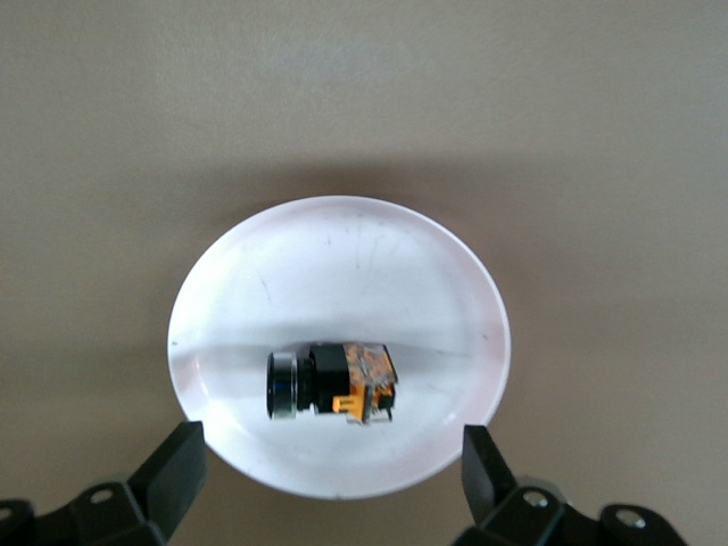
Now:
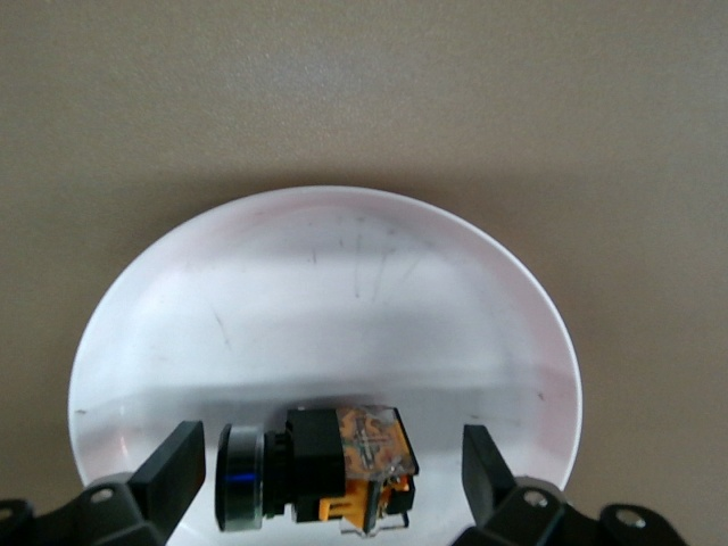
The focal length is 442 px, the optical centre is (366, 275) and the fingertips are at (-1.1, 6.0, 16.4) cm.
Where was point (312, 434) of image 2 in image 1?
[327, 359]
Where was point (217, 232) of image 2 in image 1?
[264, 225]
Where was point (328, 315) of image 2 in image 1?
[337, 280]
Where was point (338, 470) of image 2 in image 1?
[345, 379]
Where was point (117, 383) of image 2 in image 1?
[196, 326]
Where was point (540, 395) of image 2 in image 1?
[484, 336]
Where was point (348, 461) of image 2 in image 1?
[352, 374]
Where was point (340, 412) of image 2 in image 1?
[346, 346]
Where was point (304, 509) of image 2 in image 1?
[323, 403]
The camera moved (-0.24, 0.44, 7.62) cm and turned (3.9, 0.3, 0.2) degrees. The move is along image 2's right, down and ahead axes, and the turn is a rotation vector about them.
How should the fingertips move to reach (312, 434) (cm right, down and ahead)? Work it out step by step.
Match in image 1: (327, 359)
Lens distortion: small
With the camera's turn undone = (327, 359) rotated by (-3.9, -0.3, -0.2) degrees = (324, 391)
Parallax in y = 391 - 434 = -43 px
Pixels from centre = 391 - 275 = 116 px
Depth = (focal length * move down - pixels from centre * move ahead) / parallax = (442 * 0.44 - 116 * 7.62) / (-43) = (194.48 - 883.92) / (-43) = -689.44 / (-43) = 16.0 cm
Right of the camera = (x - centre x) * depth / focal length = (312 - 366) * 16.0 / 442 = -2.0 cm
Down from the camera = (y - centre y) * depth / focal length = (434 - 275) * 16.0 / 442 = 5.8 cm
From the fingertips = (right, down, depth) - fingertips = (-2.0, 5.8, 16.0) - (-1.1, 6.0, 16.4) = (-0.9, -0.2, -0.4) cm
If I closed now, would that point be between the fingertips? yes
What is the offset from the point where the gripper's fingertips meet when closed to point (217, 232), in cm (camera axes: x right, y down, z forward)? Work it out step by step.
Match in image 1: (264, 225)
Lens distortion: small
With the camera's turn undone = (264, 225) rotated by (-3.9, -0.3, -0.2) degrees = (262, 256)
Parallax in x = 262 - 217 = 45 px
Pixels from centre = 262 - 366 = -104 px
Depth = (focal length * move right - pixels from centre * move ahead) / parallax = (442 * (-0.24) - (-104) * 7.62) / 45 = (-106.08 - (-792.48)) / 45 = 686.4 / 45 = 15.3 cm
Right of the camera = (x - centre x) * depth / focal length = (217 - 366) * 15.3 / 442 = -5.2 cm
Down from the camera = (y - centre y) * depth / focal length = (232 - 275) * 15.3 / 442 = -1.5 cm
From the fingertips = (right, down, depth) - fingertips = (-5.2, -1.5, 15.3) - (-1.1, 6.0, 16.4) = (-4.1, -7.5, -1.1) cm
If I closed now, would that point be between the fingertips? no
